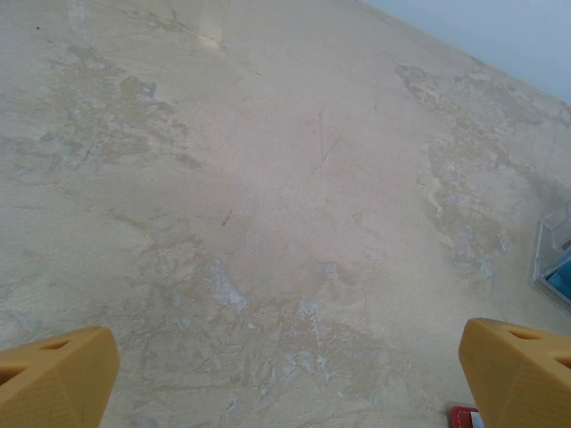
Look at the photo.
how far do the fingers have to go forward to get to the loose cards at (562,282)
I need it in m. Answer in JSON.
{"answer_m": 0.174}
Relative to the gripper, how far over to the left or right is the loose cards at (562,282) (m)? Answer in JSON. Count right as positive.
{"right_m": 0.242}
